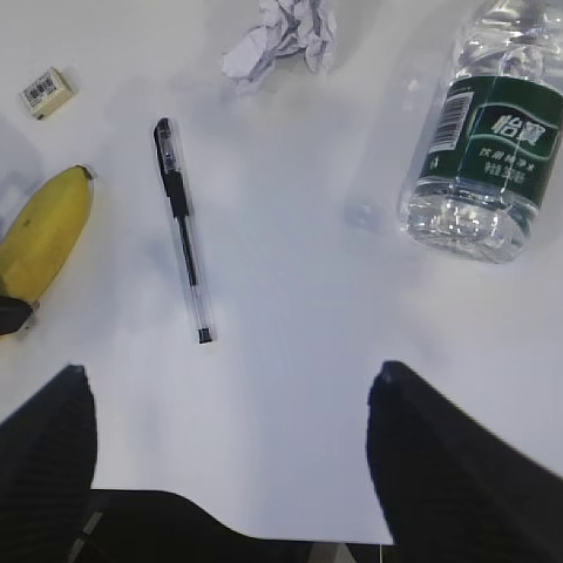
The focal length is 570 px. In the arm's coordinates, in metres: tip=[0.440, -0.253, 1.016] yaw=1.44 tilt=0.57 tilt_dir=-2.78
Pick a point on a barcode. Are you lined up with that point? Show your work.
Barcode: pixel (45, 89)
Where the gripper would land: (333, 326)
Offset right in the picture ≈ -0.199 m
Offset up in the picture ≈ 0.164 m
Picture right, in the arm's axes = (cos(yaw), sin(yaw)) = (cos(1.44), sin(1.44)) = (0.130, 0.991)
Picture up, in the arm's axes = (-sin(yaw), cos(yaw)) = (-0.991, 0.130)
Move = offset right · picture right + offset up · picture up = -0.199 · (0.130, 0.991) + 0.164 · (-0.991, 0.130) = (-0.188, -0.176) m
Goal = tip + move = (0.440, -0.253) + (-0.188, -0.176) = (0.252, -0.429) m
Length of the move = √((-0.188)² + (-0.176)²) = 0.258 m
Lined up (within 0.02 m)? 0.258 ≥ 0.02, so no
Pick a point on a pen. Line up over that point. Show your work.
Pen: pixel (182, 229)
Where the gripper would land: (333, 326)
Offset right in the picture ≈ -0.097 m
Offset up in the picture ≈ 0.062 m
Picture right, in the arm's axes = (cos(yaw), sin(yaw)) = (cos(1.44), sin(1.44)) = (0.130, 0.991)
Picture up, in the arm's axes = (-sin(yaw), cos(yaw)) = (-0.991, 0.130)
Move = offset right · picture right + offset up · picture up = -0.097 · (0.130, 0.991) + 0.062 · (-0.991, 0.130) = (-0.074, -0.088) m
Goal = tip + move = (0.440, -0.253) + (-0.074, -0.088) = (0.366, -0.341) m
Length of the move = √((-0.074)² + (-0.088)²) = 0.115 m
Lined up before moving (within 0.02 m)? 0.115 ≥ 0.02, so no
